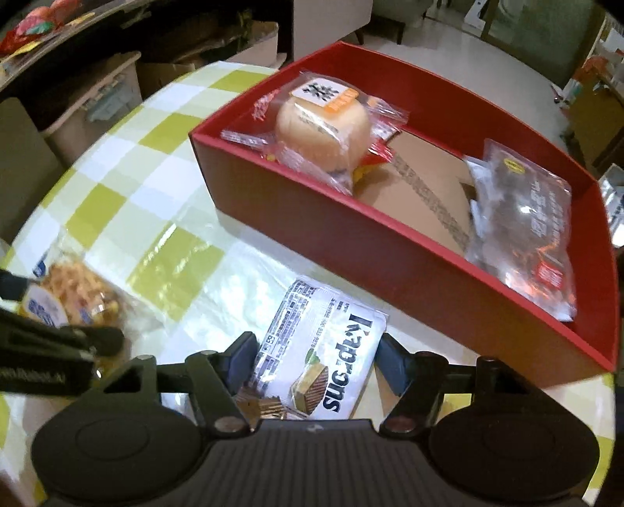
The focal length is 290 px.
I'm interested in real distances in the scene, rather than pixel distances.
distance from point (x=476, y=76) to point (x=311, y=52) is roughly 811 millimeters
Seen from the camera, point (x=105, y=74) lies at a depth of 260 millimeters.
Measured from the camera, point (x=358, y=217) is 124 millimeters away.
